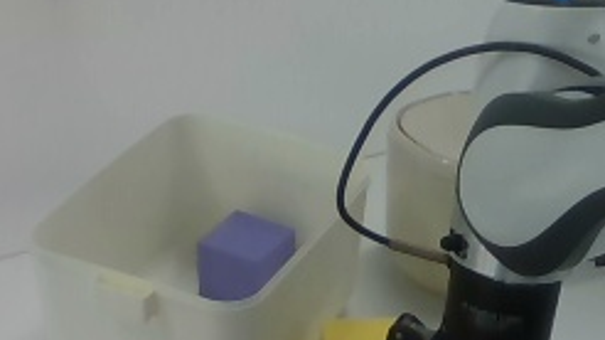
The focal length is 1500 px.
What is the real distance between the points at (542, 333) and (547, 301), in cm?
2.4
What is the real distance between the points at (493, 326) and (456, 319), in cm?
2.7
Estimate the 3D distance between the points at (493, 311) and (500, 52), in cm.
16.9
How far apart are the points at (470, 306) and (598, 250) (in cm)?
16.1
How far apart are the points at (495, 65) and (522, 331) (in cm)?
17.6
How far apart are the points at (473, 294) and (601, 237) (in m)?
0.172
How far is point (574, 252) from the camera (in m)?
0.807
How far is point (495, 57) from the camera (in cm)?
90.5
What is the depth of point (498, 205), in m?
0.799
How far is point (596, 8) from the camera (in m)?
0.886
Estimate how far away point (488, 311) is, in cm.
96.2
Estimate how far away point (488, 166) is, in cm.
80.1
